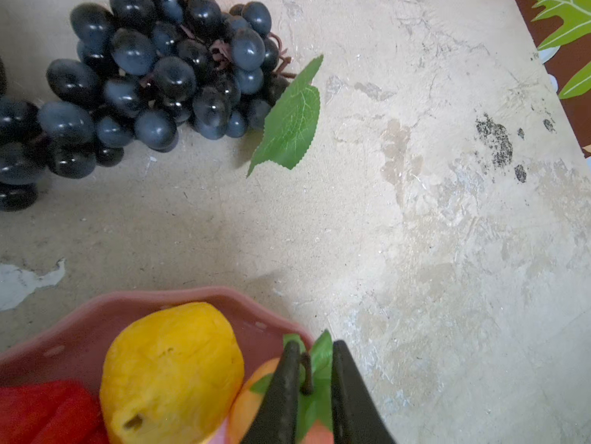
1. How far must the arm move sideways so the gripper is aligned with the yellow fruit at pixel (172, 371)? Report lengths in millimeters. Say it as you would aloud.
fifty-one millimetres to the left
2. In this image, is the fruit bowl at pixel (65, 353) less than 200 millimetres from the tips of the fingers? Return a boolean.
true
